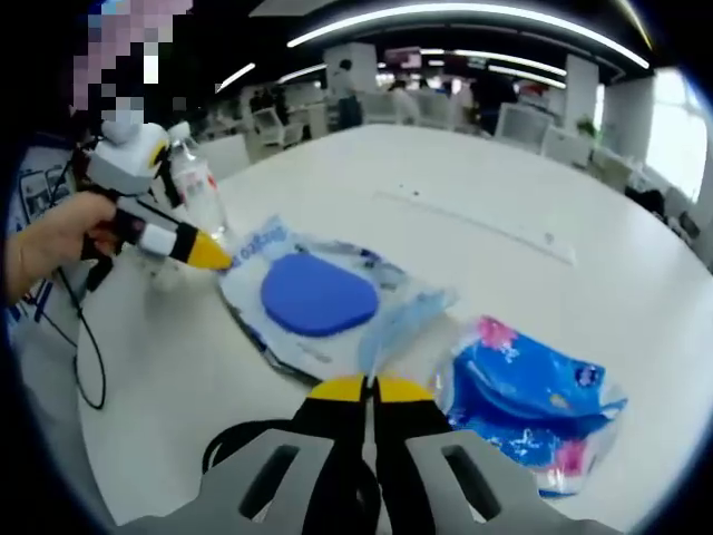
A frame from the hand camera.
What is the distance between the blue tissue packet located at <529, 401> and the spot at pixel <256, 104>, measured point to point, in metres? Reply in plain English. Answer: From the blue tissue packet located at <529, 401> to the spot at pixel <256, 104> it is 5.749 meters.
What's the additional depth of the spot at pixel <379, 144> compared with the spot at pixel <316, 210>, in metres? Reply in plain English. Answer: The depth of the spot at pixel <379, 144> exceeds that of the spot at pixel <316, 210> by 0.261 meters.
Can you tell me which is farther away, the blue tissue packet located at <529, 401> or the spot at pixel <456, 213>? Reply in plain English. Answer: From the camera's viewpoint, the farther of the blue tissue packet located at <529, 401> and the spot at pixel <456, 213> is the spot at pixel <456, 213>.
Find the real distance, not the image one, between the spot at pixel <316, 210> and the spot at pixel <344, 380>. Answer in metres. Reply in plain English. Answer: The distance separating the spot at pixel <316, 210> and the spot at pixel <344, 380> is roughly 0.257 meters.
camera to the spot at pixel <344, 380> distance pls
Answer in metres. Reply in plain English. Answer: Measured from the camera, the spot at pixel <344, 380> is 0.103 meters away.
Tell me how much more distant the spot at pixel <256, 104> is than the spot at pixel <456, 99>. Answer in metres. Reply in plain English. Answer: The difference in camera distance, the spot at pixel <256, 104> minus the spot at pixel <456, 99>, is 1.878 meters.
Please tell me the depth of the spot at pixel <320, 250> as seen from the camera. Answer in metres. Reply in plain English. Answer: The distance from the camera to the spot at pixel <320, 250> is 0.232 meters.
